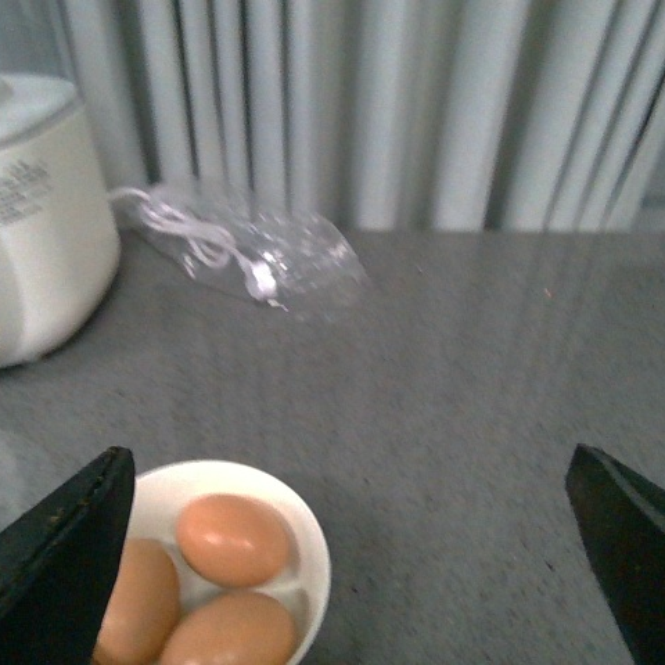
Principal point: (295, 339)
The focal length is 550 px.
<question>What move, in cm along the camera axes (x right, y down, z forward), would bring the gripper's fingertips exactly to the egg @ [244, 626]?</question>
<answer>-2.9, 9.3, 12.0</answer>
